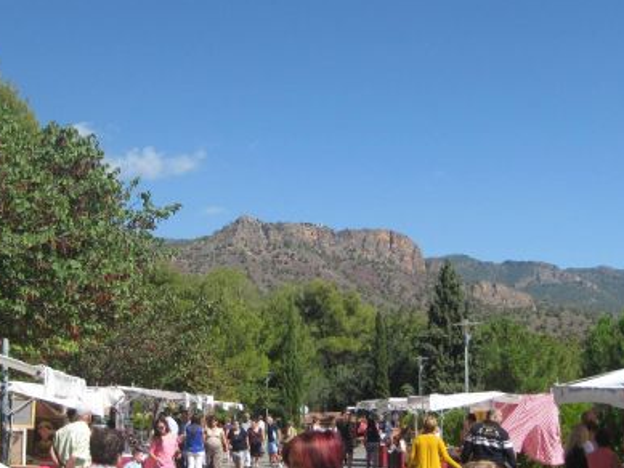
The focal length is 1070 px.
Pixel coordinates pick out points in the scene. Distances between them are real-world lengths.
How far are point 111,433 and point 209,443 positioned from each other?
22.4 meters

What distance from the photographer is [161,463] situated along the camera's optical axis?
18824mm

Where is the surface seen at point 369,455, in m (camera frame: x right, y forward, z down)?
(1.91, 35.55, 7.36)

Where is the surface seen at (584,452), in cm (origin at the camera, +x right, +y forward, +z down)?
(334, 1322, 268)

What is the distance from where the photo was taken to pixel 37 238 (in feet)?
70.9

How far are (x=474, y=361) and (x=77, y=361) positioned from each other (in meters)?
43.8

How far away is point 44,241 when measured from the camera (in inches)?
863

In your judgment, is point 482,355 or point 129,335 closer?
point 129,335

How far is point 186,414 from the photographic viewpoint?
42.5 meters

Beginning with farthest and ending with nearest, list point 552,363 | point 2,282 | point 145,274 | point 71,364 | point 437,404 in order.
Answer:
point 552,363, point 71,364, point 145,274, point 437,404, point 2,282

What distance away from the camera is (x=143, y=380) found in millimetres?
45395

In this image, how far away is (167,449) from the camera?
19246 millimetres

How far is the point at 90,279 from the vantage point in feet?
77.9

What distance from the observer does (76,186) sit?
2693 centimetres

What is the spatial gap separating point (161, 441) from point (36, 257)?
5.08 m

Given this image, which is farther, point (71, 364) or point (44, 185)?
point (71, 364)

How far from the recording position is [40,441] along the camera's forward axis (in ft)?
93.0

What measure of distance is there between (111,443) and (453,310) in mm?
72420

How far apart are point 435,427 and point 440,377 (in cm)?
6209

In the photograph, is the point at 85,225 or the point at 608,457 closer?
the point at 608,457

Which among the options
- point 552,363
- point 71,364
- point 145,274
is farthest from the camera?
point 552,363

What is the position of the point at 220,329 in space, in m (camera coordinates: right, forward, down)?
(-6.16, 71.87, 6.43)

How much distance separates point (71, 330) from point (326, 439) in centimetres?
2043
